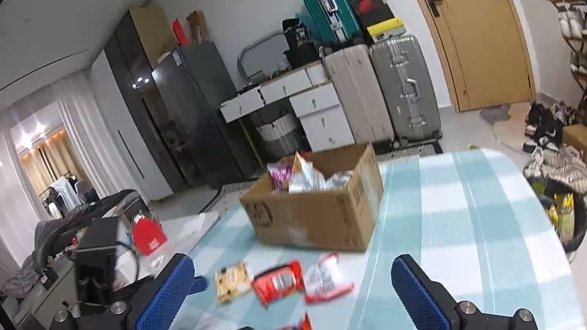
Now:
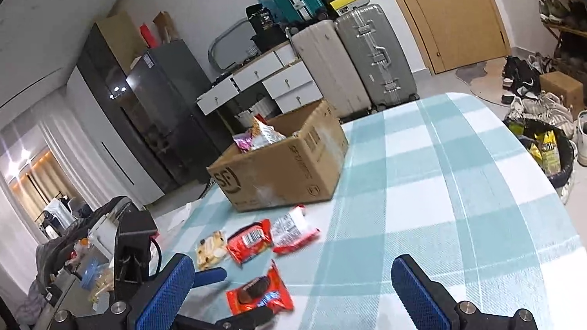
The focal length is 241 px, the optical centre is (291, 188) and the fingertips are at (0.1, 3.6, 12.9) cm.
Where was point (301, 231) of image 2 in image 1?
[335, 284]
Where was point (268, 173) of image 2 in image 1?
[306, 217]
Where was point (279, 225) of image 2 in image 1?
[313, 273]
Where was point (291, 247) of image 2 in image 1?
[324, 298]
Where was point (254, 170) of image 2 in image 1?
[291, 211]
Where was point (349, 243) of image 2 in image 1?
[382, 302]
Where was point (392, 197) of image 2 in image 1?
[426, 259]
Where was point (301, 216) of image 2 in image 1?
[336, 267]
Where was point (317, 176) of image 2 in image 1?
[357, 229]
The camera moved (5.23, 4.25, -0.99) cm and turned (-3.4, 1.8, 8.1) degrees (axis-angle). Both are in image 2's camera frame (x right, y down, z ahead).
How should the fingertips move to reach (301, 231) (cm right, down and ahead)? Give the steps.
Same point in image 1: (335, 284)
Lens distortion: too large to triangulate
Estimated depth ≈ 31.2 cm
Right of the camera = (x - centre x) * depth / focal length = (301 - 291) * 31.2 / 241 = 1.3 cm
Down from the camera = (y - centre y) * depth / focal length = (231 - 188) * 31.2 / 241 = 5.6 cm
Offset = (right, down, depth) - fingertips = (1.3, 5.6, 31.2) - (0.1, 3.6, 12.9) = (1.2, 2.0, 18.3) cm
Between the fingers? no
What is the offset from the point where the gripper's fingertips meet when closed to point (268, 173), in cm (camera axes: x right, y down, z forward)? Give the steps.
Same point in image 1: (306, 217)
Lens distortion: small
Without the rotation = (306, 217) rotated by (3.4, -1.8, -8.1) degrees = (301, 201)
Parallax in x = 301 - 268 = 33 px
Pixels from centre = 301 - 291 = 10 px
Depth = (focal length * move right - pixels from centre * move ahead) / parallax = (241 * 5.23 - 10 * (-0.99)) / 33 = (1260.43 - (-9.9)) / 33 = 1270.33 / 33 = 38.5 cm
Right of the camera = (x - centre x) * depth / focal length = (268 - 291) * 38.5 / 241 = -3.7 cm
Down from the camera = (y - centre y) * depth / focal length = (173 - 188) * 38.5 / 241 = -2.4 cm
Offset = (right, down, depth) - fingertips = (-3.7, -2.4, 38.5) - (0.1, 3.6, 12.9) = (-3.8, -6.0, 25.6) cm
Between the fingers? no
